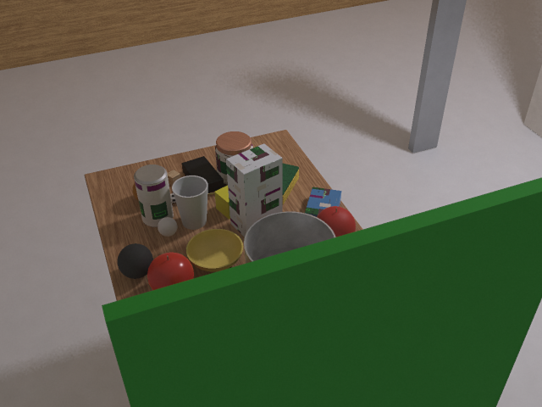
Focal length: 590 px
Q: Depth of the cup seen at (194, 204) from the viewer?
A: The camera is separated from the cup seen at (194, 204) by 120 centimetres.
Q: Is the distance from the camera to pixel (534, 170) greater than the distance to the box seen at (204, 171)?
A: yes
Q: Less than 220 centimetres between the lens and the bowl seen at (214, 249)?
A: yes
Q: Measure how far the cup seen at (194, 204) and pixel (534, 170) are from each other.
A: The real-world distance between the cup seen at (194, 204) and pixel (534, 170) is approximately 176 centimetres.
Q: What's the range from the camera to pixel (107, 199)?
A: Pixel (107, 199) is at a depth of 133 centimetres.
Q: Pixel (446, 367) is less than 200 centimetres from camera, true?
A: yes
Q: Depth of pixel (291, 232) from the viewer?
A: Relative to the camera, pixel (291, 232) sits at a depth of 117 centimetres.
Q: At what distance from the camera does pixel (389, 131) appear?
A: The photo places pixel (389, 131) at a depth of 267 centimetres.
